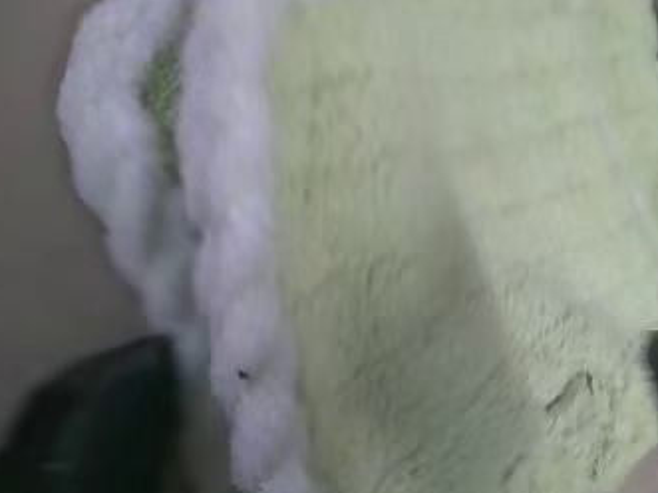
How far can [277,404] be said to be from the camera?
0.08m

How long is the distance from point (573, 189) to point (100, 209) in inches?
3.77

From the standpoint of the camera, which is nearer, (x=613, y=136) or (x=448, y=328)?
(x=448, y=328)

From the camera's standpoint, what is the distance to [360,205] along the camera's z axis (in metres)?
0.10

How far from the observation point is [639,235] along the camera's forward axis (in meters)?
0.17

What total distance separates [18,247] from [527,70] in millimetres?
100

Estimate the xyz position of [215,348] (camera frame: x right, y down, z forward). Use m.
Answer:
(-0.012, 0.011, 0.083)

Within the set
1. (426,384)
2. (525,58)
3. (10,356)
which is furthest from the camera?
(525,58)

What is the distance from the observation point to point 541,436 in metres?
0.12

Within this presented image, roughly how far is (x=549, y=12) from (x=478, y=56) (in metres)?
0.03

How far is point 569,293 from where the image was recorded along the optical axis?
139 millimetres

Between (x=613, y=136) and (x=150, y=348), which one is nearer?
(x=150, y=348)

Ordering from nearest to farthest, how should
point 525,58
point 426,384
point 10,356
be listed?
point 10,356 → point 426,384 → point 525,58

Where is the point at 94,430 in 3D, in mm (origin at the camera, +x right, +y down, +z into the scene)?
(-21, 16, 69)

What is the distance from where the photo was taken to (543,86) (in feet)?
0.49

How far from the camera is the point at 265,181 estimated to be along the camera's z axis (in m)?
0.09

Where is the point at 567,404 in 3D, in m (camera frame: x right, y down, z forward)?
(0.040, 0.026, 0.129)

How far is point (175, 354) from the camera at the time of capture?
0.09 metres

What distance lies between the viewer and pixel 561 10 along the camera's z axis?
0.519 feet

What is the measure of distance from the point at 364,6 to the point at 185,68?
34 mm

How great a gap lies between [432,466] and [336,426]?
0.02 metres

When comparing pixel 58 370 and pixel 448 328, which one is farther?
pixel 448 328

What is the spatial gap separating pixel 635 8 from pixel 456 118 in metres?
0.08
